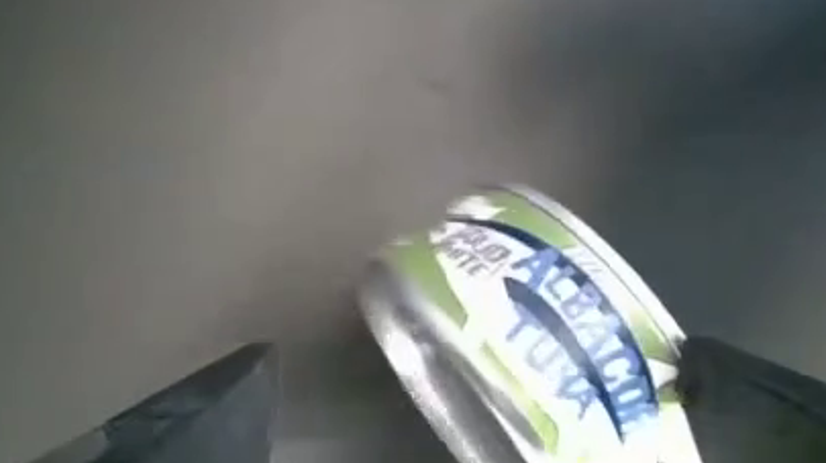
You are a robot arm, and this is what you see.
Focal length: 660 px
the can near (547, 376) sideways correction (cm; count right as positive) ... 0.9
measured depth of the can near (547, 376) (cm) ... 10.5
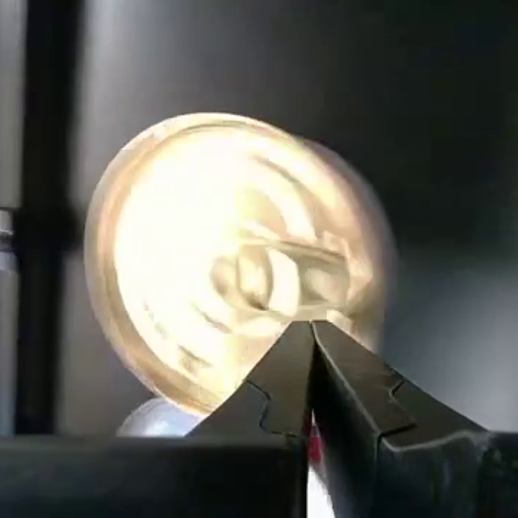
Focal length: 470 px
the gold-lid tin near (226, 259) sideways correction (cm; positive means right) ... -2.2
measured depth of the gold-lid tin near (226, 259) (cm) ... 11.8
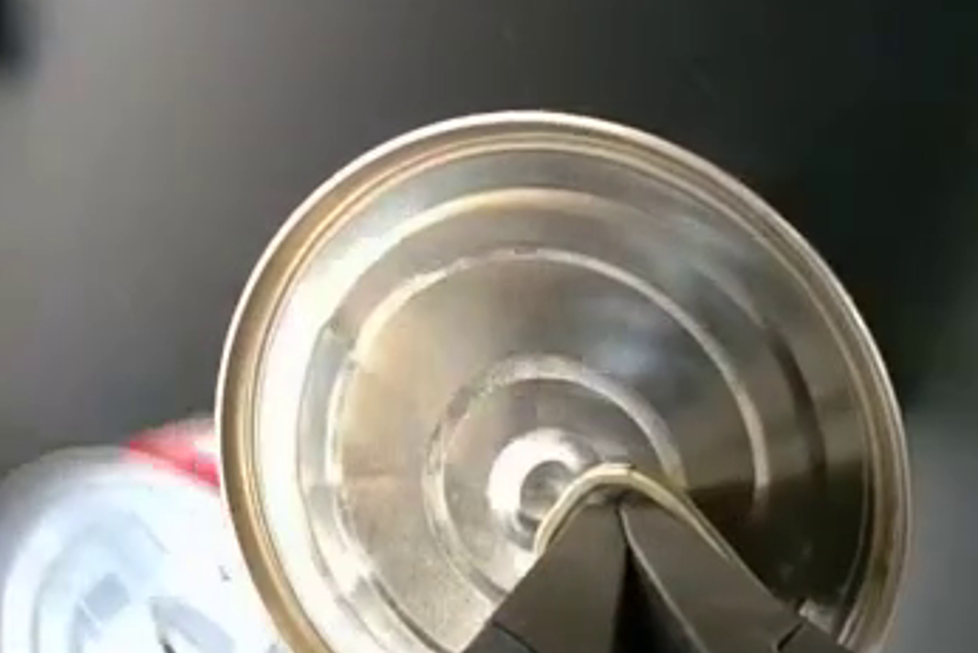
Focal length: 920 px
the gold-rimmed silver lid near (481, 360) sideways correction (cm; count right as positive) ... -1.9
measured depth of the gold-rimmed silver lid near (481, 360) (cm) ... 12.6
